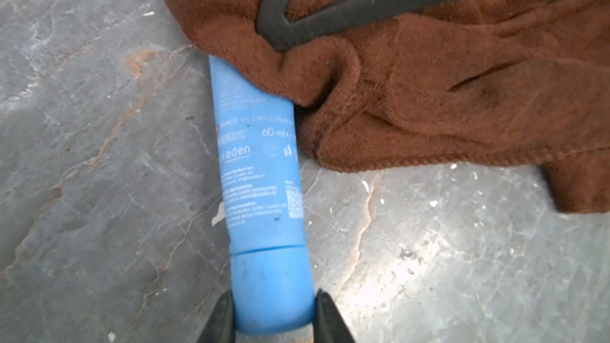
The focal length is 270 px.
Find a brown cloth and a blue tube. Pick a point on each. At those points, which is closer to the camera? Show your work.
Brown cloth: pixel (496, 78), depth ≈ 13.3 cm
Blue tube: pixel (272, 276), depth ≈ 8.3 cm
Compare the depths: 8.3 < 13.3
Closer: blue tube
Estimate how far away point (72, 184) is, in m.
0.123
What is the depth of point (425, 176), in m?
0.136
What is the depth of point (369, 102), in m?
0.124
